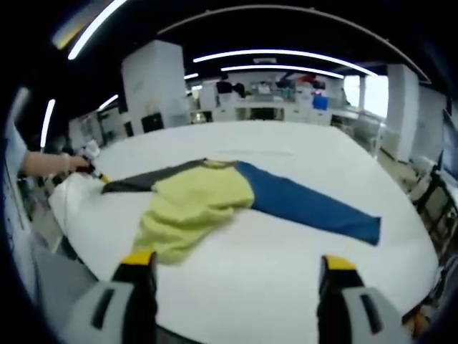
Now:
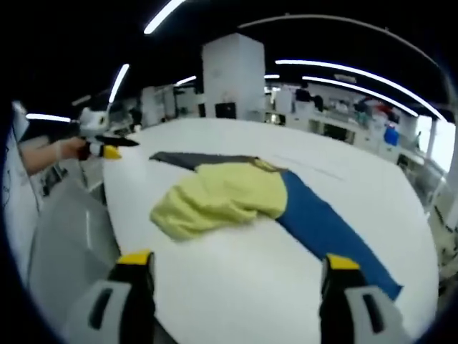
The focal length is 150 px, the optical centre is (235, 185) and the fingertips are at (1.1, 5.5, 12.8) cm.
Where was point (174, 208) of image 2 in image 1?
[156, 233]
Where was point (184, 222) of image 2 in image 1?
[173, 243]
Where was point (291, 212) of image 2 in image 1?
[261, 197]
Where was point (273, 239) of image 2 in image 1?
[257, 226]
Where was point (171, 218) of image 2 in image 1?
[157, 245]
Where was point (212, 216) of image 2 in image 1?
[194, 226]
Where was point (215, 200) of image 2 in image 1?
[190, 210]
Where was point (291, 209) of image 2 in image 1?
[260, 194]
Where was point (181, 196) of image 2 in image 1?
[156, 219]
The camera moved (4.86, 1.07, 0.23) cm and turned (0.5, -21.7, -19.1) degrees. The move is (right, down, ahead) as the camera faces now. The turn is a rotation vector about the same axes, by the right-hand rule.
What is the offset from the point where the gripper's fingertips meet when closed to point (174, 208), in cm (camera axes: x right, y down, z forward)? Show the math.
Match in image 1: (156, 233)
Lens distortion: too large to triangulate
Depth ~ 26.2 cm
Right of the camera ~ -11.3 cm
Down from the camera ~ 4.3 cm
From the fingertips = (right, down, depth) - fingertips = (-11.3, 4.3, 26.2) - (1.1, 5.5, 12.8) = (-12.4, -1.2, 13.4) cm
If I closed now, would that point be between the fingertips? no
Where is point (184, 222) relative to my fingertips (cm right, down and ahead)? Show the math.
Match in image 1: (173, 243)
Lens distortion: too large to triangulate
Depth ~ 25.5 cm
Right of the camera ~ -9.1 cm
Down from the camera ~ 6.7 cm
From the fingertips = (right, down, depth) - fingertips = (-9.1, 6.7, 25.5) - (1.1, 5.5, 12.8) = (-10.2, 1.2, 12.7) cm
If I closed now, would that point be between the fingertips? no
